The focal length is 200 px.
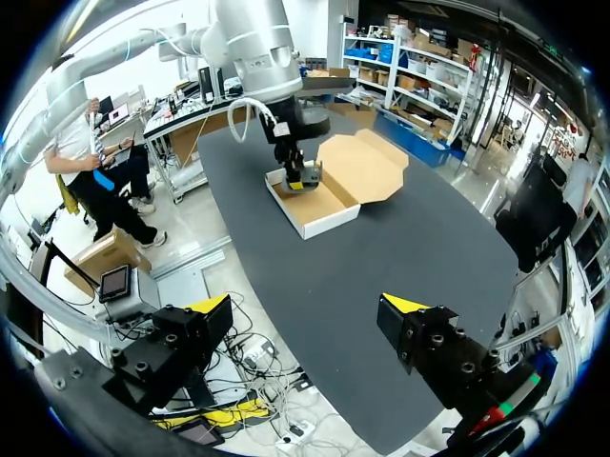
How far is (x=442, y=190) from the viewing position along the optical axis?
0.546 metres

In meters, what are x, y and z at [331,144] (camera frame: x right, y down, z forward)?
(0.068, -0.240, 0.531)

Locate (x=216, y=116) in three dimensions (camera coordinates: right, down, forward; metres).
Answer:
(-0.756, -0.941, 1.371)

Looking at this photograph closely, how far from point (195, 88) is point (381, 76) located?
2.630m

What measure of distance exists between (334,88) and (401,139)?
109.4cm

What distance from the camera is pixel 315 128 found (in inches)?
12.35

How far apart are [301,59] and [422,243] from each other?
3.508 meters

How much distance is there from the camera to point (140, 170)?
1.232 metres

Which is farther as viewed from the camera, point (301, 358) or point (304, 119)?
point (304, 119)

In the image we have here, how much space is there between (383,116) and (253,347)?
9.525ft

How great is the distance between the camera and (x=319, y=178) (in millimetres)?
425

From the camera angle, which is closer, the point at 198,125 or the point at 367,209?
the point at 367,209

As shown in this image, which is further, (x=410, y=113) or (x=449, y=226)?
(x=410, y=113)

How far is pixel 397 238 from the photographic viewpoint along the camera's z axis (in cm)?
41.8

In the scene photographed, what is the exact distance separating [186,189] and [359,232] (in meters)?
1.614

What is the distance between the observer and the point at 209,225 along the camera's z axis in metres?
1.368

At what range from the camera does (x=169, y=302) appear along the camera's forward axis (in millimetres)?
911

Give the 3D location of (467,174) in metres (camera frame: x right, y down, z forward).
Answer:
(2.243, -0.759, 2.072)

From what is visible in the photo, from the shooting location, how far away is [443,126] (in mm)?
1969

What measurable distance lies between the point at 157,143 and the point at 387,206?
8.748ft

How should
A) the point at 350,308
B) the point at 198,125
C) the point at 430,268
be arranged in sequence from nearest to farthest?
the point at 350,308, the point at 430,268, the point at 198,125

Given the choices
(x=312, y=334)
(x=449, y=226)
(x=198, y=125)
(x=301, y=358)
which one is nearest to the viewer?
(x=301, y=358)

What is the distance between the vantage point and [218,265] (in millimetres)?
1158
